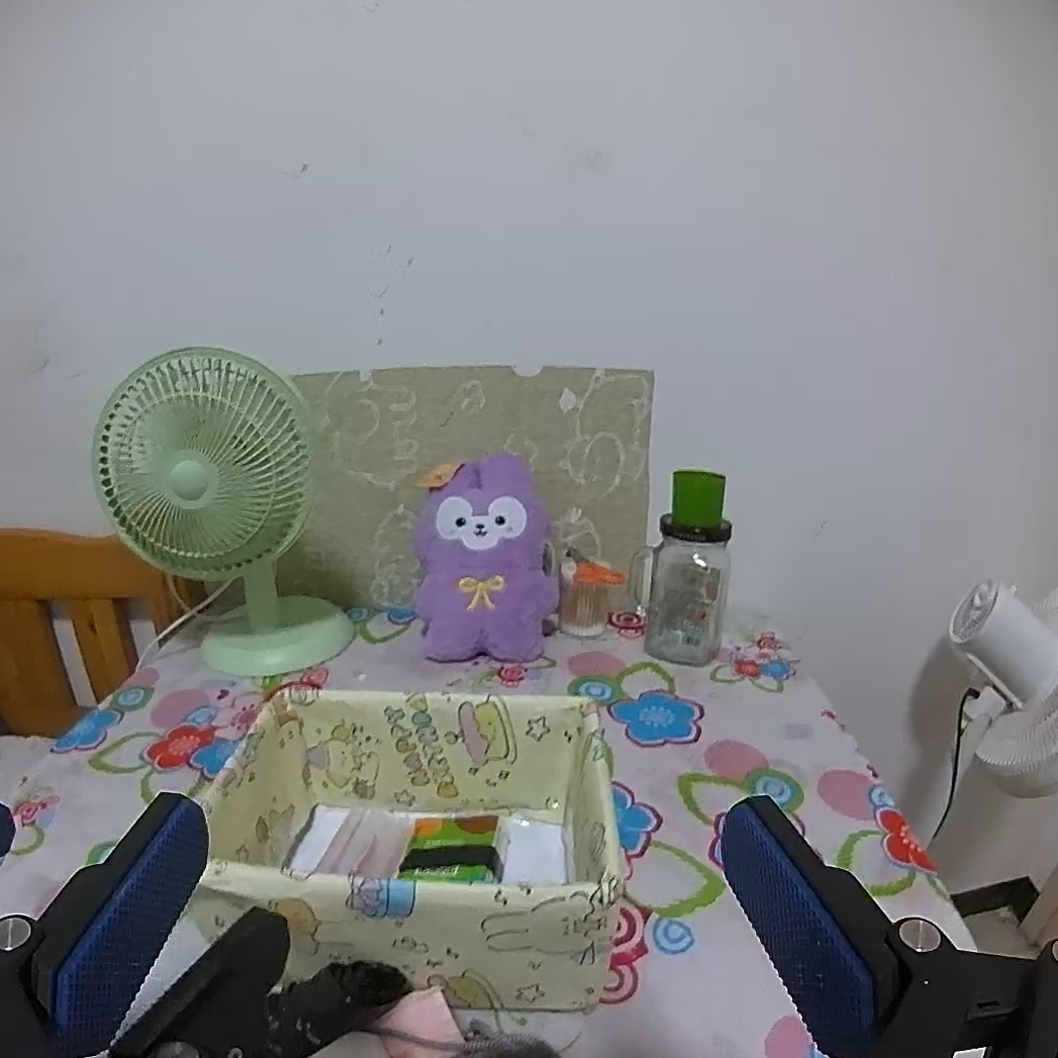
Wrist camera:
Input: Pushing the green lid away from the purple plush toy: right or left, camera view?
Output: Right
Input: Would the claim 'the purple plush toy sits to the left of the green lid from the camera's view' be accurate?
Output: Yes
